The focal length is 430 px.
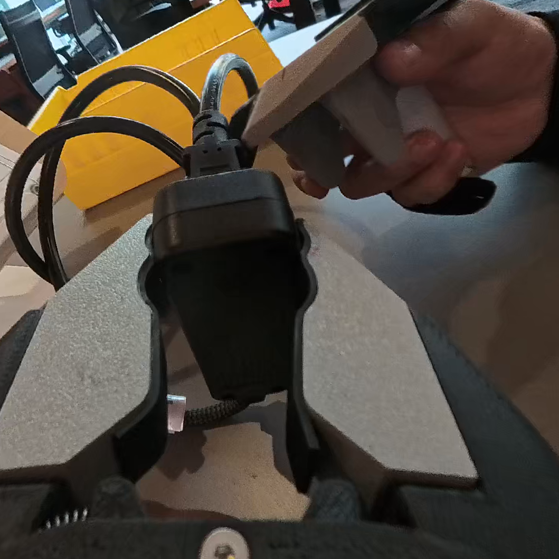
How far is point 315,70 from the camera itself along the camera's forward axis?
152 millimetres

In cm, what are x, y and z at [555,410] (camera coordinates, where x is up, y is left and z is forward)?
(-5.2, -11.0, 19.2)

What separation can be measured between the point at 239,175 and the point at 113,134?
1.229 feet

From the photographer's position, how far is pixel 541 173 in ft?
0.946

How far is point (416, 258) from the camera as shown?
272mm

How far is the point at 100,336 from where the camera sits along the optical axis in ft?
0.271

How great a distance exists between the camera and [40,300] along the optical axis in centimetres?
37.7

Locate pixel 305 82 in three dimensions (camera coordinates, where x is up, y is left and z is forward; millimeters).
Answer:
(72, -8, 152)

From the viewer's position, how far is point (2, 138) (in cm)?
34.8

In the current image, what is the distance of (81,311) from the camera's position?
88 mm

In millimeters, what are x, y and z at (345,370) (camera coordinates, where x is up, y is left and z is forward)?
(-16, -11, 82)

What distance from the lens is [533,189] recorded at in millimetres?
280

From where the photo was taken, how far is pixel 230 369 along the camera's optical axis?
0.138 meters
